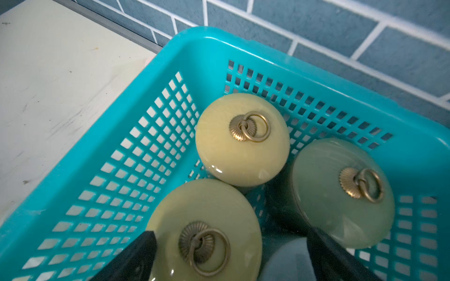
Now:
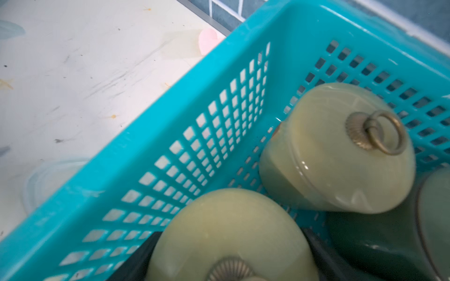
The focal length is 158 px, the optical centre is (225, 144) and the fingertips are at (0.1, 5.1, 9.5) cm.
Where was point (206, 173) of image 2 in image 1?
[154, 182]
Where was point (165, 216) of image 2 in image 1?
[120, 223]
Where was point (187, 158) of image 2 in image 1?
[125, 173]
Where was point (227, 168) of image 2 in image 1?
[180, 173]
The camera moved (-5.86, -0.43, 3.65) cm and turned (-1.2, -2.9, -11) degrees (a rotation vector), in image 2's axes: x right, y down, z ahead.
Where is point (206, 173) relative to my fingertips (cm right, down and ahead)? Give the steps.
Match in image 1: (154, 182)
Lens distortion: small
With the camera's turn undone = (154, 182) rotated by (1.2, 2.9, 11) degrees = (158, 165)
Disparity in x = 158 - 206 = -48 px
Pixels from centre = 158 - 225 = -67 px
Depth = (focal length * move right - pixels from centre * move ahead) / disparity = (158 * (-5.86) - (-67) * 3.65) / (-48) = (-925.88 - (-244.55)) / (-48) = -681.33 / (-48) = 14.2 cm
Right of the camera = (x - centre x) * depth / focal length = (206 - 225) * 14.2 / 158 = -1.7 cm
Down from the camera = (y - centre y) * depth / focal length = (173 - 144) * 14.2 / 158 = 2.6 cm
From the fingertips = (right, down, depth) - fingertips = (-1.7, 2.6, 14.2) - (0.1, 5.1, 9.5) = (-1.8, -2.5, 4.7) cm
Between the fingers? no
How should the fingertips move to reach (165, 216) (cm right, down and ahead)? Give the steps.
Match in image 1: (120, 223)
Lens distortion: small
With the camera's turn undone = (120, 223) rotated by (1.2, 2.9, 11) degrees = (120, 197)
Disparity in x = 120 - 165 = -45 px
Pixels from centre = 120 - 225 = -105 px
Depth = (focal length * move right - pixels from centre * move ahead) / disparity = (158 * (-5.86) - (-105) * 3.65) / (-45) = (-925.88 - (-383.25)) / (-45) = -542.63 / (-45) = 12.1 cm
Right of the camera ~ -4.6 cm
Down from the camera ~ 5.2 cm
From the fingertips = (right, down, depth) - fingertips = (-4.6, 5.2, 12.1) - (0.1, 5.1, 9.5) = (-4.7, 0.1, 2.6) cm
Between the fingers? no
